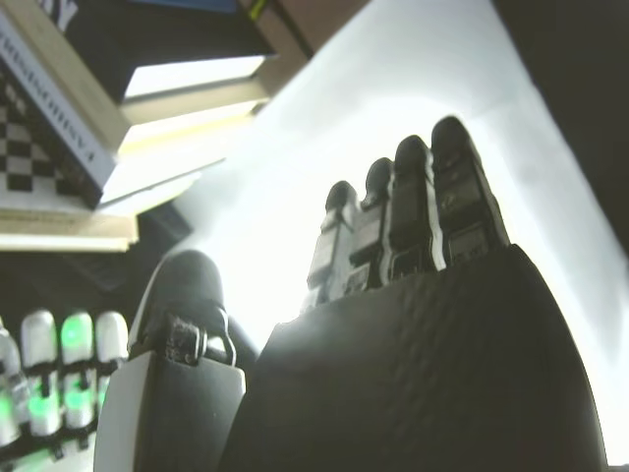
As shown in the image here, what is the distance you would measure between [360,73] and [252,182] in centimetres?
26.9

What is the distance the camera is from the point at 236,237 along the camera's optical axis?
0.68 meters

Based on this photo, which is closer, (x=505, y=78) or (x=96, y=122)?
(x=96, y=122)

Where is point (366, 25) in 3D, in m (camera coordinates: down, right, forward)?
(-0.310, 0.041, 0.443)

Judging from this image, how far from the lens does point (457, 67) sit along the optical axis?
426mm

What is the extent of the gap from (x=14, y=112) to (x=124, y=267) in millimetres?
462

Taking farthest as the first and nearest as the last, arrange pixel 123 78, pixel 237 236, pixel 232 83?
pixel 237 236 → pixel 232 83 → pixel 123 78

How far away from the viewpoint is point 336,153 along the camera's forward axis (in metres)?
0.53

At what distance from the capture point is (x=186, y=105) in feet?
0.91

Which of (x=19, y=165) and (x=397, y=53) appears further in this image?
(x=397, y=53)

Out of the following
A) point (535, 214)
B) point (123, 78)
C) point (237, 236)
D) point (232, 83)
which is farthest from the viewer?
point (237, 236)

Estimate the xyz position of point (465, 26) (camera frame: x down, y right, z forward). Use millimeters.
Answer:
(-285, 163, 406)

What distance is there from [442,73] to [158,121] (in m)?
0.36

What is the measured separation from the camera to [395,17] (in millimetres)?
428

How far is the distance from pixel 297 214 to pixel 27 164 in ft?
1.29

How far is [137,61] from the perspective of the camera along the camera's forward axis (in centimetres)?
21.4

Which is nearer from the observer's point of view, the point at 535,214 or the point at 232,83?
the point at 232,83

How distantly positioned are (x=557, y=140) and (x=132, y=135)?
48.3cm

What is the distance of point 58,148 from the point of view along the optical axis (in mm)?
262

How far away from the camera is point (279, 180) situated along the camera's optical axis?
1.922ft

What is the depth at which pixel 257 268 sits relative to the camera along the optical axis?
70.4 cm

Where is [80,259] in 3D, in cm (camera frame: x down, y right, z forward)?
(1.5, -48.6, 60.9)
